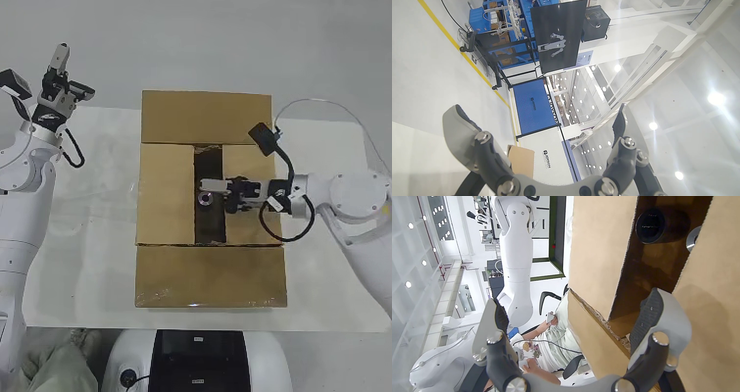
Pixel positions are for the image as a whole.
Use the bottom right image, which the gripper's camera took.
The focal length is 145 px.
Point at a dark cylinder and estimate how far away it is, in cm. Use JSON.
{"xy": [661, 226], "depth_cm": 19.2}
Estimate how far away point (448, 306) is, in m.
5.167
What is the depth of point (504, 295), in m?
0.469
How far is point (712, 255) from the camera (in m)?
0.087
